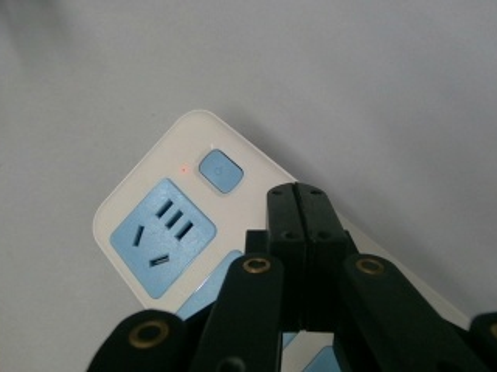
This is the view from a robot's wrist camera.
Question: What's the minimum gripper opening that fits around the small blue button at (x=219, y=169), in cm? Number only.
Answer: 1.1

